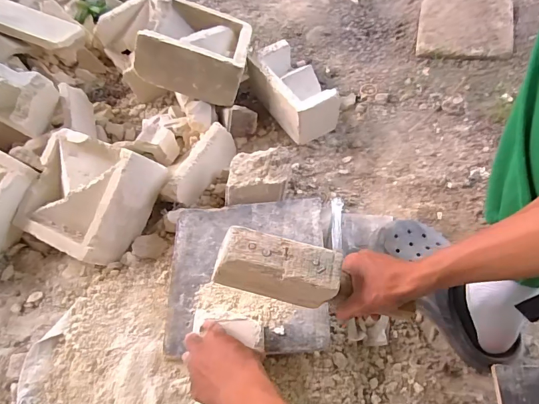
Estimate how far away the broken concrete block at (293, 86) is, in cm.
83.3
